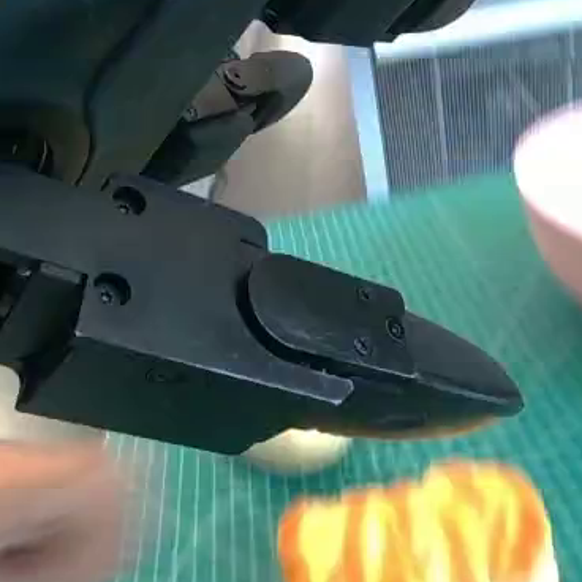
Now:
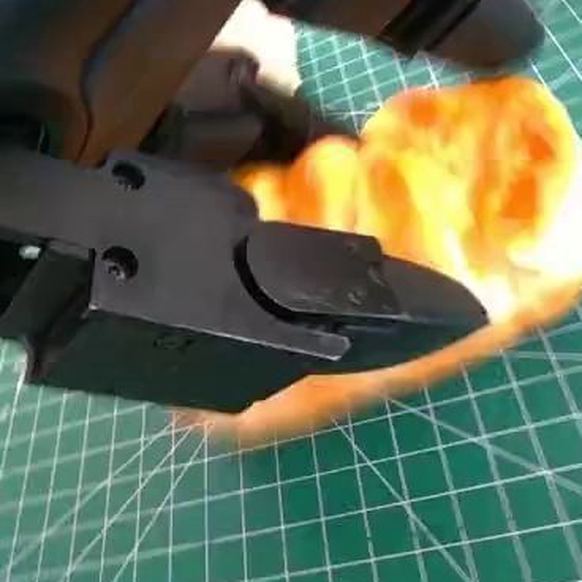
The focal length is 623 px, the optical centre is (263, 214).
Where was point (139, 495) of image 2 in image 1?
out of view
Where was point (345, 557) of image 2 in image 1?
out of view
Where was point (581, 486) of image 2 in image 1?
out of view
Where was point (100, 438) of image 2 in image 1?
out of view
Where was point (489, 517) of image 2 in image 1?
out of view
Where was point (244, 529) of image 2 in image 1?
out of view
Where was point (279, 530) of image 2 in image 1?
out of view
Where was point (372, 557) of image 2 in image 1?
out of view
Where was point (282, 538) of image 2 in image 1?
out of view
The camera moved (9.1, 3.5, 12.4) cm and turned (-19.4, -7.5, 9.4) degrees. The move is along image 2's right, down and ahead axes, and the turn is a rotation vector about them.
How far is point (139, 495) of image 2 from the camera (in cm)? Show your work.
Match in image 1: out of view, so can't triangulate
Depth by eye ≈ 15.4 cm
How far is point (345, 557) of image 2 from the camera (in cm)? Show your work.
Match in image 1: out of view, so can't triangulate
Depth by eye ≈ 12.7 cm
